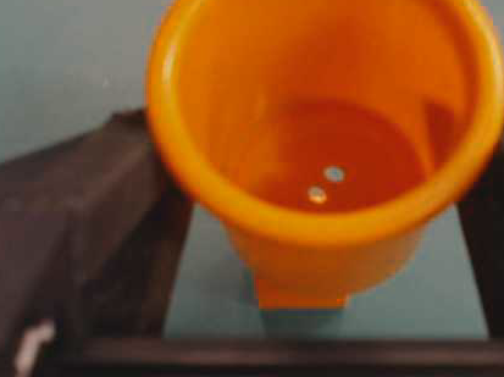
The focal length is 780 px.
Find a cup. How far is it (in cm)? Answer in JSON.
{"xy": [324, 84], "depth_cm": 15.6}
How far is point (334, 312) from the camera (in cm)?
20.9
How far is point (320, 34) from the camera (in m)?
0.146
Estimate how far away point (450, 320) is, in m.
0.209
